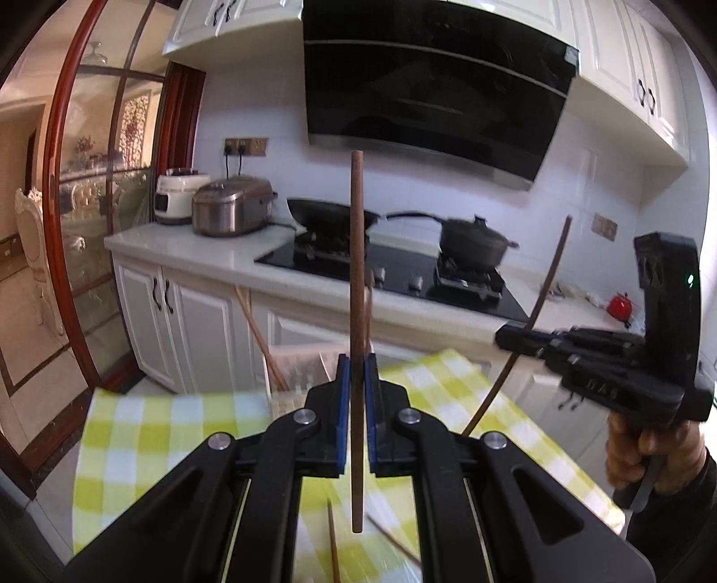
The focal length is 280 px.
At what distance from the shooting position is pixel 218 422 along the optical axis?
359 millimetres

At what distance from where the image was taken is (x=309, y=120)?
2.927ft

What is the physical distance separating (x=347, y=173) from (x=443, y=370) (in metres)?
0.880

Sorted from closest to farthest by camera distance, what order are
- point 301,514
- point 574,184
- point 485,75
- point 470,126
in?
point 301,514, point 485,75, point 470,126, point 574,184

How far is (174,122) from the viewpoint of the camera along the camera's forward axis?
39.80 inches

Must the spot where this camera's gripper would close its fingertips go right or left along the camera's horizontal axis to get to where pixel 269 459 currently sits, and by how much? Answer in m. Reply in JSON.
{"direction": "left", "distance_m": 0.022}

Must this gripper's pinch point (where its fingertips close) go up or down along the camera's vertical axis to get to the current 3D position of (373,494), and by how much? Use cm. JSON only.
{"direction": "down", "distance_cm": 23.3}

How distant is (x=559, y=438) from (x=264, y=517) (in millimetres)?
1128

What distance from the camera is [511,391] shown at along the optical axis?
67.4 centimetres

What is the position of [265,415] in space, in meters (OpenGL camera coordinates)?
(-0.147, -0.193, -0.396)

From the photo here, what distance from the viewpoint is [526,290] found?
0.921 metres

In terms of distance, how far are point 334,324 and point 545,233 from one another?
1005 mm

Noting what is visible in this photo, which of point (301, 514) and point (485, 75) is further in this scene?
point (485, 75)

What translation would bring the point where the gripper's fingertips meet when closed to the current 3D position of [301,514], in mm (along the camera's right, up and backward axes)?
(-69, -237, -127)

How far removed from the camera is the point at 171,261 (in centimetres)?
70.9

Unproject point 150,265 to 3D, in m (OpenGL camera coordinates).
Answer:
(-0.719, 0.104, -0.761)

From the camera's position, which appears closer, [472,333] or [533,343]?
[533,343]

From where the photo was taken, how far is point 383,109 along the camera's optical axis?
80.1 centimetres

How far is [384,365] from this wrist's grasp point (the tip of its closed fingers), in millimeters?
610

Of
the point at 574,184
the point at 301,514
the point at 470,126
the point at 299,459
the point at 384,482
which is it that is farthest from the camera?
the point at 574,184

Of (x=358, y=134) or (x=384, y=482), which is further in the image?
(x=358, y=134)

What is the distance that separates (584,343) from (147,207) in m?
1.720

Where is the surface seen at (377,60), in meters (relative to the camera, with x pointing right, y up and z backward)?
(0.064, 0.761, -0.656)

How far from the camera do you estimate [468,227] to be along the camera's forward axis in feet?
2.458

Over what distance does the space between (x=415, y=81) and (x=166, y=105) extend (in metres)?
1.233

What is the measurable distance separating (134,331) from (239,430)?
103.1cm

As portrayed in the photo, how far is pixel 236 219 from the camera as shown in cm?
90.1
